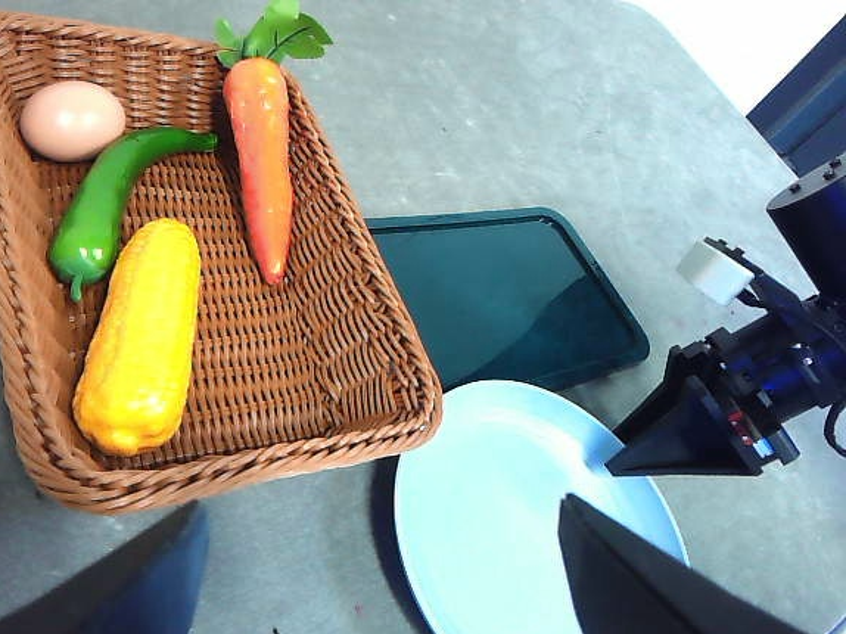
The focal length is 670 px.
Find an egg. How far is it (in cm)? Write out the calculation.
Location: (70, 118)
Edge pixels: (72, 81), (72, 161)
Apparent size = 161 - 81 = 80 px
Actual size ≈ 4.3 cm
Distance from the camera = focal length × actual size / apparent size = 670 × 4.3 / 80 = 36.0 cm
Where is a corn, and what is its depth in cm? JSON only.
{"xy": [139, 338], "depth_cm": 30.5}
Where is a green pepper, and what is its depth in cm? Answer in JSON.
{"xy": [103, 205], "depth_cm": 35.6}
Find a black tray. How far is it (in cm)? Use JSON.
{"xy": [506, 295], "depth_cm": 52.1}
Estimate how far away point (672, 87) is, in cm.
92.2
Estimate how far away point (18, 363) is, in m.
0.268
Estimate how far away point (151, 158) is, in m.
0.405
